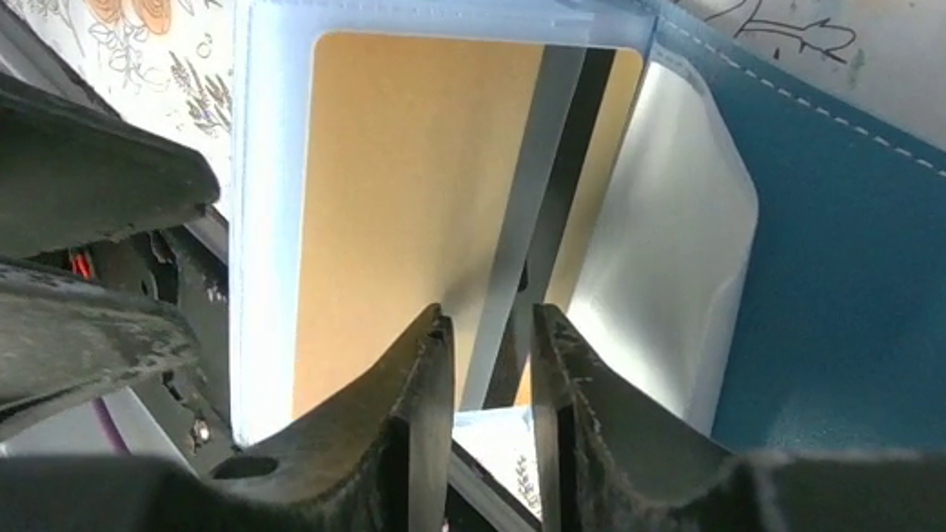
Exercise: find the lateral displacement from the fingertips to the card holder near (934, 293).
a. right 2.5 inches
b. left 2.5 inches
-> a.
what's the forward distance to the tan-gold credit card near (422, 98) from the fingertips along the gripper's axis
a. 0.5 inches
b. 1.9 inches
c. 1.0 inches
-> a.
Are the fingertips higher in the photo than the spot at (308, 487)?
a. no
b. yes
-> b.
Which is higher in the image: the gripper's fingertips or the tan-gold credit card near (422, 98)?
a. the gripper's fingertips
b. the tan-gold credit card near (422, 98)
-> b.
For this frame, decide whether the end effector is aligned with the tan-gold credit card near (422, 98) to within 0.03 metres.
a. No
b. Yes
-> a.
